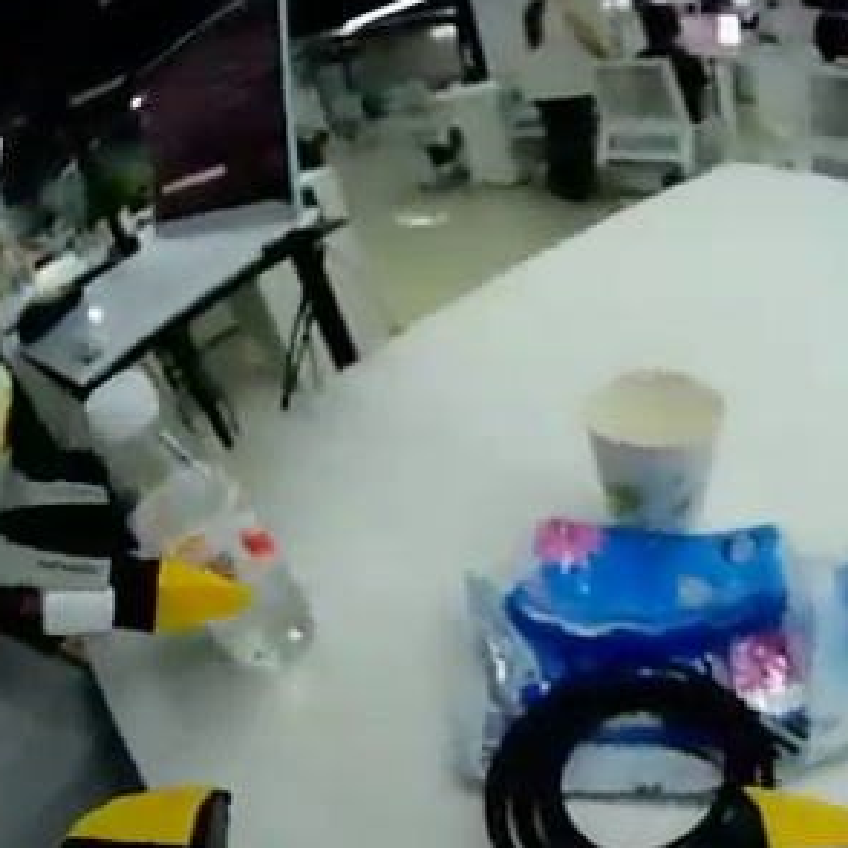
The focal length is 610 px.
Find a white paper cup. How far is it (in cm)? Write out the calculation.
Pixel: (656, 422)
Opposite edges: (591, 438), (711, 458)
Size in pixels = sqrt((711 - 591)^2 + (458 - 438)^2) = 122 px
Real size: about 5.9 cm
Depth = focal length * real size / size in pixels = 610 * 5.9 / 122 = 29.5 cm
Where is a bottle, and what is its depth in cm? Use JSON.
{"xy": [194, 517], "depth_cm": 25.4}
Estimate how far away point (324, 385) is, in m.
0.563
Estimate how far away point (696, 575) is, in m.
0.275
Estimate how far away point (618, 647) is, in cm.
25.4
